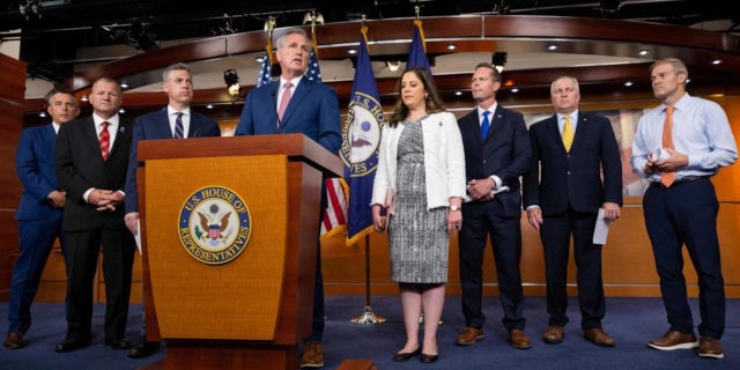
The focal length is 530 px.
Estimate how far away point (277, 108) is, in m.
2.536
